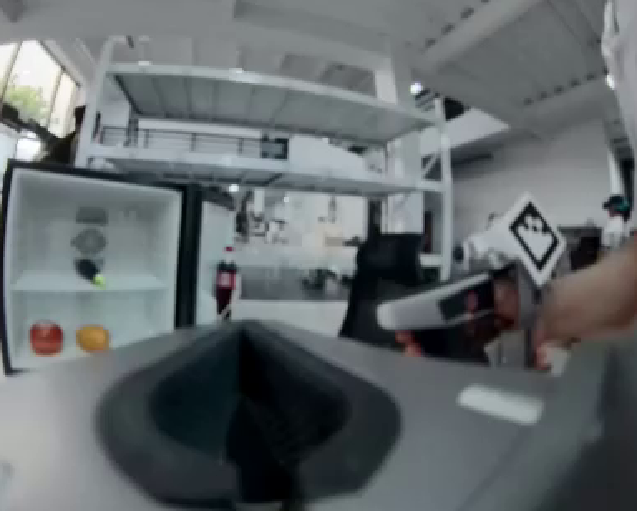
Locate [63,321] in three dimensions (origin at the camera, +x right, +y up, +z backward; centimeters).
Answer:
(-66.0, -22.9, -46.5)

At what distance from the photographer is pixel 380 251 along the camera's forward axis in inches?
38.22

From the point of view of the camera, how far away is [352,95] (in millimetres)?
1170

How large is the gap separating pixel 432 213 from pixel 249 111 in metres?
3.897

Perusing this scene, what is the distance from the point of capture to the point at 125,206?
57.0 cm

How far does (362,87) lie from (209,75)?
10.955 feet

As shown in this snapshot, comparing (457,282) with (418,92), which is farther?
(418,92)

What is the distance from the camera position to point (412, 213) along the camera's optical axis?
1.946 meters

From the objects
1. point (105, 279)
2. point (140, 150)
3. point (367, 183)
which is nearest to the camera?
point (105, 279)

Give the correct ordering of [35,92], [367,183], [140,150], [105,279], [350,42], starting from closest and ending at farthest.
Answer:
[105,279] → [140,150] → [367,183] → [350,42] → [35,92]

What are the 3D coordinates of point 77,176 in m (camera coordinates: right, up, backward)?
(-0.470, 0.137, -0.326)

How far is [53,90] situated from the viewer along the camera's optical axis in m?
2.426

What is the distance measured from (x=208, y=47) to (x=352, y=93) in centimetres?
295.5

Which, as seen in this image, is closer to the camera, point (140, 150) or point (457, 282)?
point (457, 282)

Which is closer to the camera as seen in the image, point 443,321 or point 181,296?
point 443,321

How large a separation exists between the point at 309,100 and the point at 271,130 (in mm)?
543

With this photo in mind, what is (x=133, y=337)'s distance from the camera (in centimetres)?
56.4

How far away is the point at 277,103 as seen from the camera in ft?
3.975

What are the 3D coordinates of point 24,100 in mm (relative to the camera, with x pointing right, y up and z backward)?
(-5039, 2532, -1814)

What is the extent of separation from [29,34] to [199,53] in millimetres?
2442

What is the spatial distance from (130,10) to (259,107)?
137.6cm

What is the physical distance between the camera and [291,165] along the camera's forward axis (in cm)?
106.1

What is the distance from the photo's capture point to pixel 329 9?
1451mm
